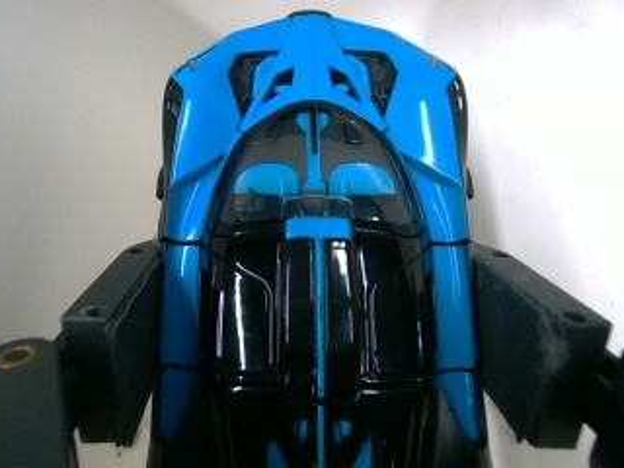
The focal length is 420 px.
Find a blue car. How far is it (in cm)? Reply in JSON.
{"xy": [318, 338], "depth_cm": 6.8}
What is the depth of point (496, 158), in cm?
15.8
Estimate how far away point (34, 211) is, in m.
0.202
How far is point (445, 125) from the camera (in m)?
0.080
